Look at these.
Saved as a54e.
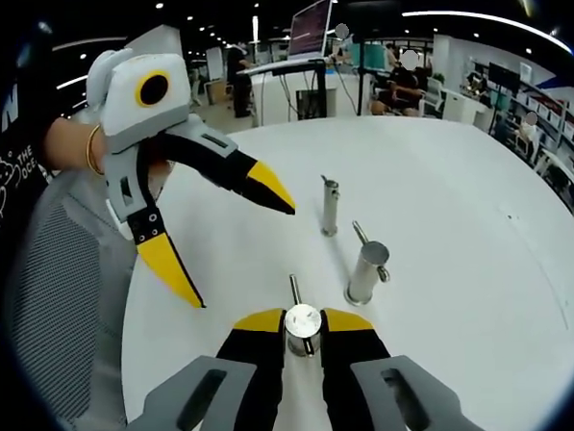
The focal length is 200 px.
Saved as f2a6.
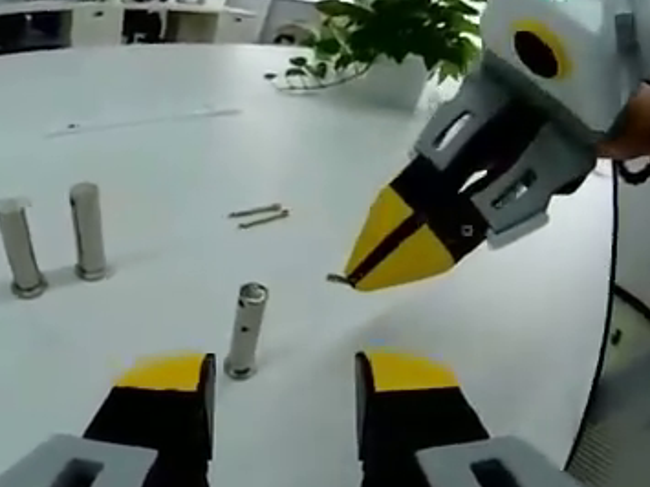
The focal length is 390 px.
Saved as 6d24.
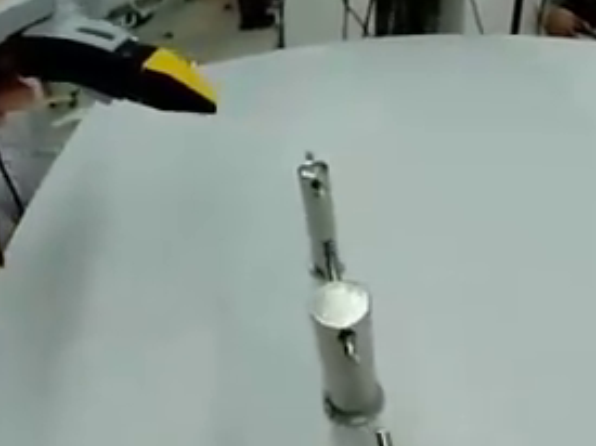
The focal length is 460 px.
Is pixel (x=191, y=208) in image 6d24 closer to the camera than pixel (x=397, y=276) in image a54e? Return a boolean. false
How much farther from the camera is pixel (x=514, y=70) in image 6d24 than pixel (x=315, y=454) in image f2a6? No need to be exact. 26 cm
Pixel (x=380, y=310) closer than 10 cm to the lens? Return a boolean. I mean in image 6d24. false
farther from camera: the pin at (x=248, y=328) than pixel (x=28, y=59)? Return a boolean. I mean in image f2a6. false
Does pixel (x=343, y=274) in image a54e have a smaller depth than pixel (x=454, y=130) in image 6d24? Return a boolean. true
